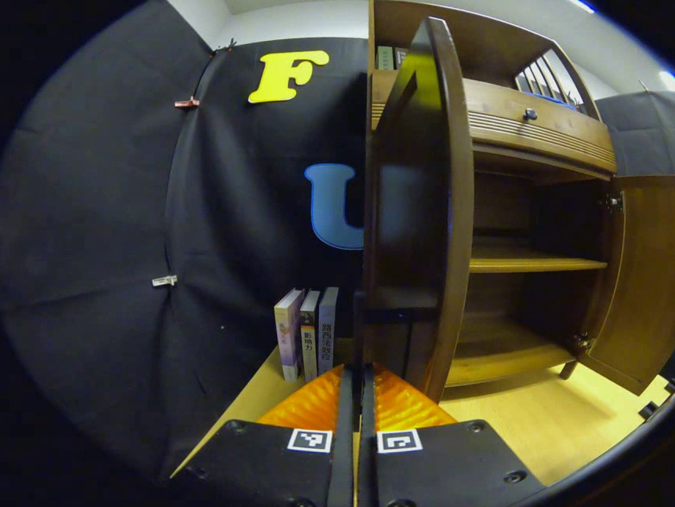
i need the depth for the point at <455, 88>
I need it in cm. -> The camera sees the point at <455, 88> at a depth of 8 centimetres.
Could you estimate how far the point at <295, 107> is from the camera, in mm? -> Looking through the camera, the point at <295, 107> is about 726 millimetres away.
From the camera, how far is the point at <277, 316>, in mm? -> The z-distance from the camera to the point at <277, 316> is 539 millimetres.
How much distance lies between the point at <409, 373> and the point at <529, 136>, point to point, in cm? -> The real-world distance between the point at <409, 373> and the point at <529, 136> is approximately 46 centimetres.
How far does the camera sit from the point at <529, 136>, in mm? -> The point at <529, 136> appears at a camera distance of 296 millimetres.
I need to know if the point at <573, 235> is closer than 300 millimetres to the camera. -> No.
